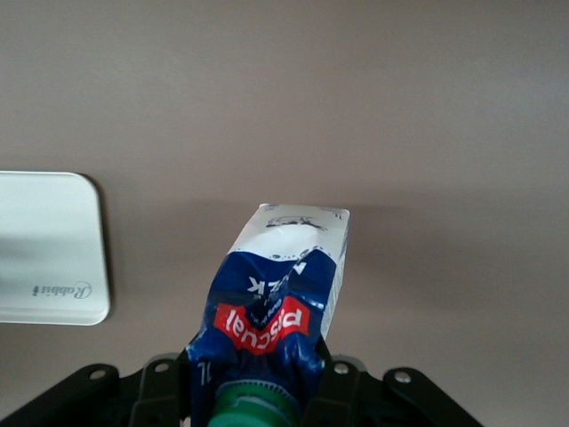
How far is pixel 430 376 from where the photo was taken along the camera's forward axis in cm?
50.4

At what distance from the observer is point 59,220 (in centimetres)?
46.4

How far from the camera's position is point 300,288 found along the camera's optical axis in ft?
0.43

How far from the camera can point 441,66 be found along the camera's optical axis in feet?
1.31

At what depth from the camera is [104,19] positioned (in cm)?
40.1

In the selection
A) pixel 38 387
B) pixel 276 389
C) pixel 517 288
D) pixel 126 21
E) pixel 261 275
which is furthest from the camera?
pixel 38 387

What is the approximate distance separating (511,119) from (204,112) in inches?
14.71

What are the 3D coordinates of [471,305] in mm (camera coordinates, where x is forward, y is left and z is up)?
(474, -256, -126)

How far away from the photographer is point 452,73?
0.40 metres

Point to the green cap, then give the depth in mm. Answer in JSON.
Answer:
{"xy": [254, 411], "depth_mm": 99}

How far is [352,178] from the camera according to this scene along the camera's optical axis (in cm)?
43.7

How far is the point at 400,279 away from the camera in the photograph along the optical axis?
1.535 ft

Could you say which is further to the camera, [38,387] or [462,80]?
[38,387]

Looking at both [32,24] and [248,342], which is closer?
[248,342]

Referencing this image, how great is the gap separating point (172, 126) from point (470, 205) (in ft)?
1.29

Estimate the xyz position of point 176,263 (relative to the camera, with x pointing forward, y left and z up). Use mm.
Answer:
(475, 152, -67)

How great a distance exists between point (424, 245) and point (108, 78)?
454 mm

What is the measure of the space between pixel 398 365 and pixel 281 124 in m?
0.38
